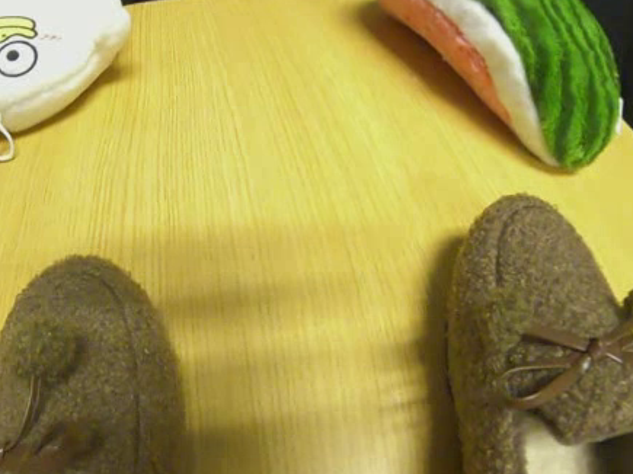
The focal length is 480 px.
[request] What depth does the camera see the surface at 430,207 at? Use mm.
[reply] 283
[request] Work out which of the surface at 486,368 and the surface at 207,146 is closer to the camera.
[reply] surface at 486,368
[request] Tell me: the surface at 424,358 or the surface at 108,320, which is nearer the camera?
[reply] surface at 108,320
